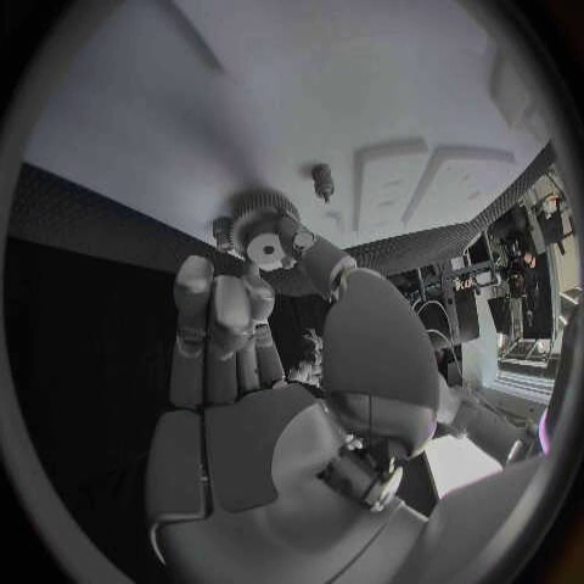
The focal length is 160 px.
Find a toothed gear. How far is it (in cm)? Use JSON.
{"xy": [254, 209], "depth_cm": 11.2}
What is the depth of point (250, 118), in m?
0.063
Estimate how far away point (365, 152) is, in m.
0.085
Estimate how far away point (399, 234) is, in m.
0.210
